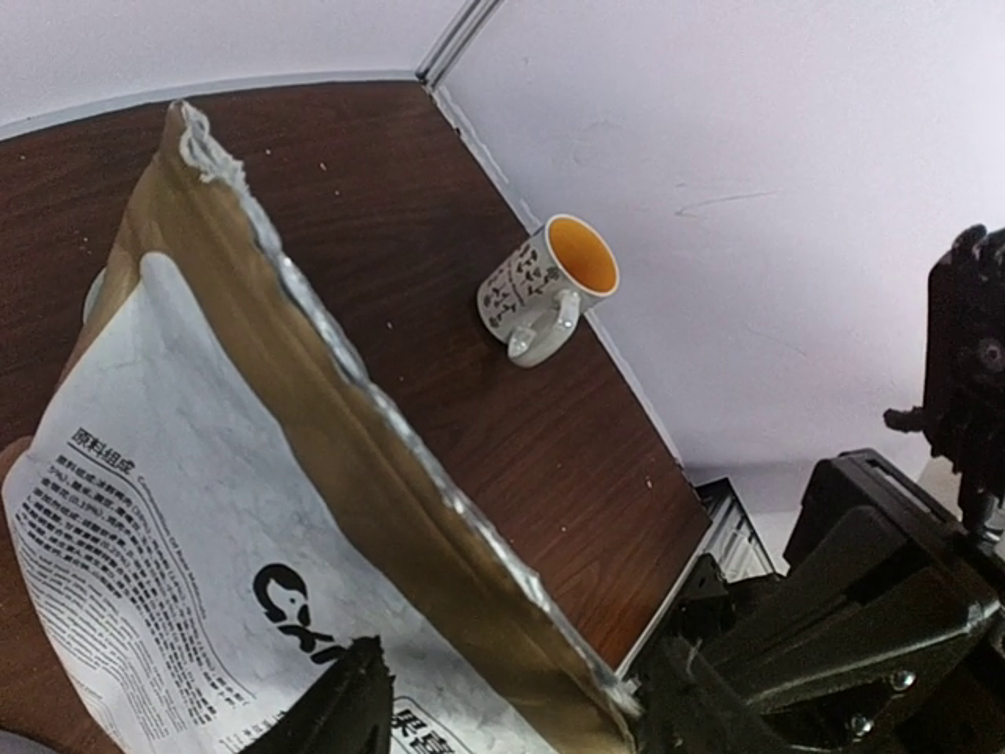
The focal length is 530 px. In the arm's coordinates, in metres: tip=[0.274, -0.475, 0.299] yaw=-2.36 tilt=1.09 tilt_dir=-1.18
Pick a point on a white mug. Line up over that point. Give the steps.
White mug: pixel (536, 297)
Where the gripper would land: (505, 667)
Gap right in the image ≈ 0.157 m
Gap up in the image ≈ 0.307 m
Image right, in the arm's axes = (cos(yaw), sin(yaw)) = (cos(-2.36), sin(-2.36)) = (-0.710, -0.704)
Image up, in the arm's axes = (-sin(yaw), cos(yaw)) = (0.704, -0.710)
Move = gap right × image right + gap up × image up = 0.157 × (-0.710, -0.704) + 0.307 × (0.704, -0.710) = (0.105, -0.328) m
New position = tip + move = (0.274, -0.475) + (0.105, -0.328) = (0.379, -0.803) m
Length of the move = √(0.105² + (-0.328)²) = 0.344 m
Lined up already (within 0.02 m)? 0.344 ≥ 0.02, so no
